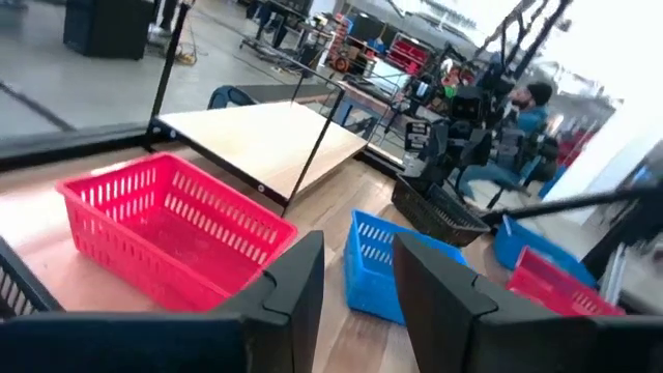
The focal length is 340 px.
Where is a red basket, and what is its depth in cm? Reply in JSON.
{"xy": [167, 227], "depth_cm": 32.1}
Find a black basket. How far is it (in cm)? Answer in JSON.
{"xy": [26, 298], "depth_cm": 17.8}
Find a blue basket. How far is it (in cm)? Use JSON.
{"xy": [371, 296], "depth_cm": 33.3}
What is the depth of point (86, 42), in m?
2.31
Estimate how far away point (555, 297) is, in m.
0.48
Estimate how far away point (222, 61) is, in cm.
341.3
